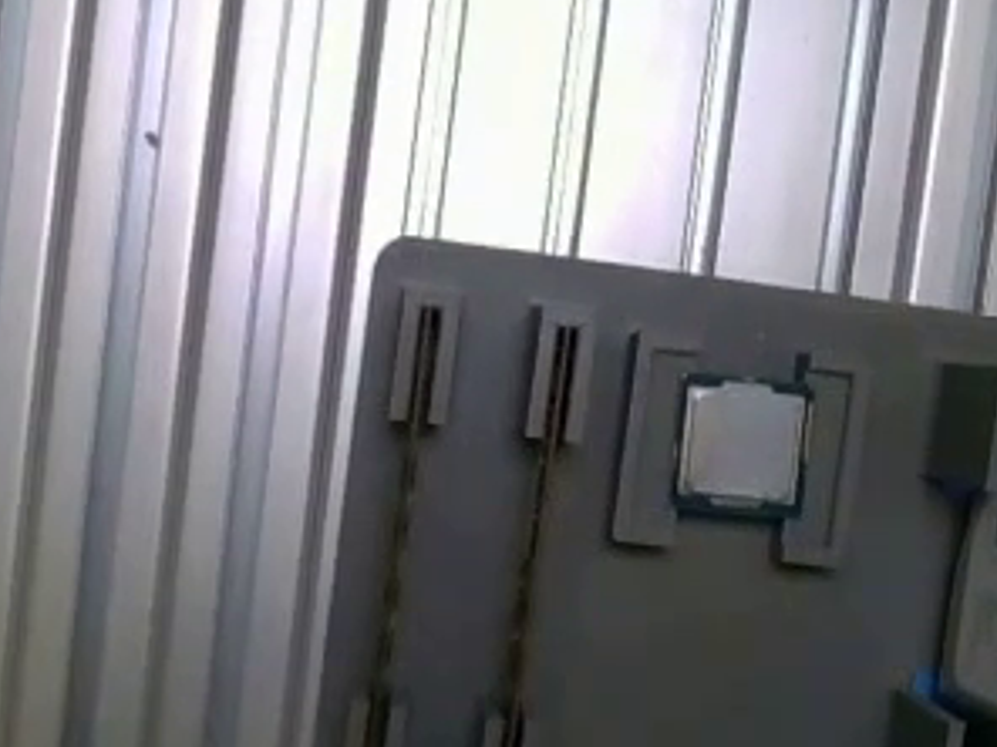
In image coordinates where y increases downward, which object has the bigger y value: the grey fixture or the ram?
the grey fixture
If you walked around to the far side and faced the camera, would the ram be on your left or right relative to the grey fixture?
right
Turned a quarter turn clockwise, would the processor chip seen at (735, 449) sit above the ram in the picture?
no
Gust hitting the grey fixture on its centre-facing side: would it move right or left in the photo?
right
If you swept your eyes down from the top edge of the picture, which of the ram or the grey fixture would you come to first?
the ram
